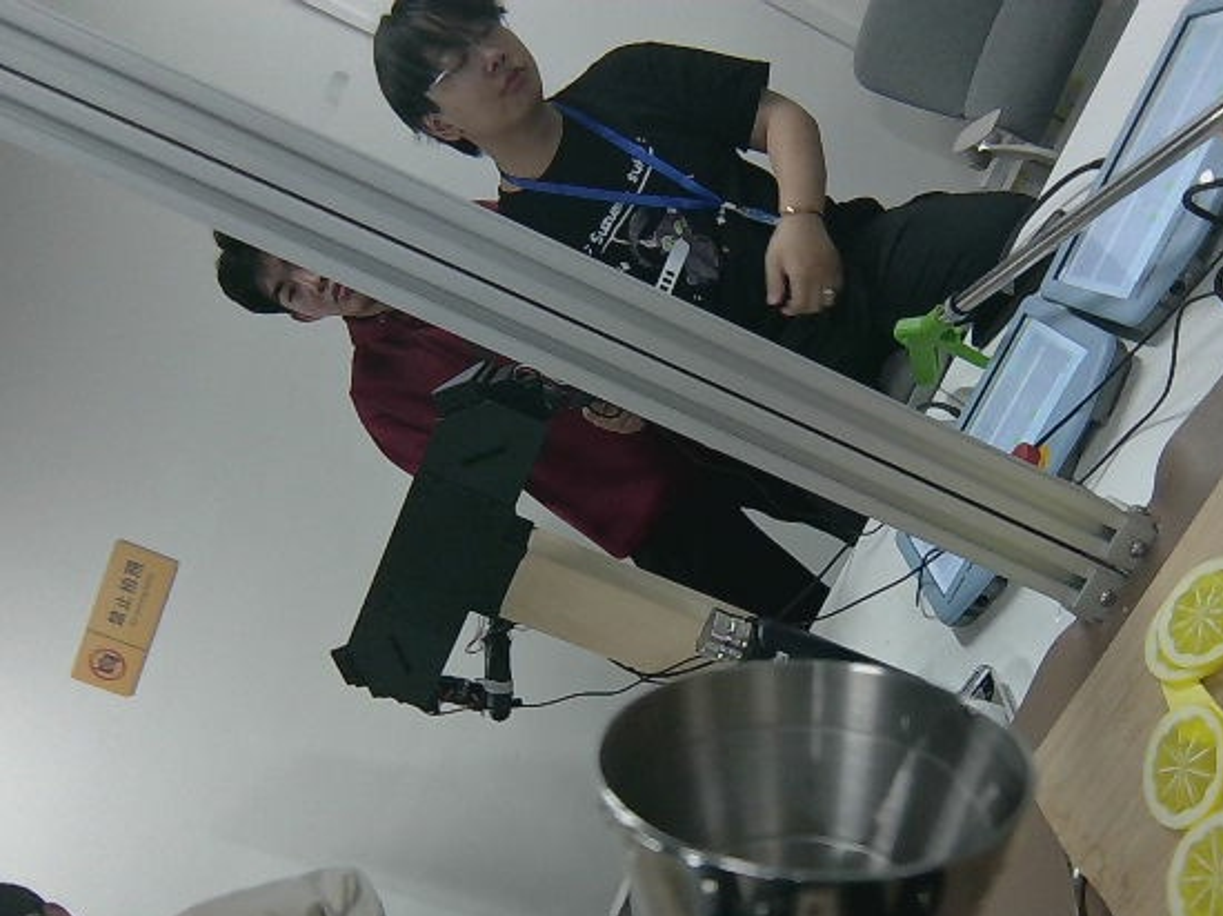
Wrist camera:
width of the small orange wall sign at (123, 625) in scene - 16 cm
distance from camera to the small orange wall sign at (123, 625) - 251 cm
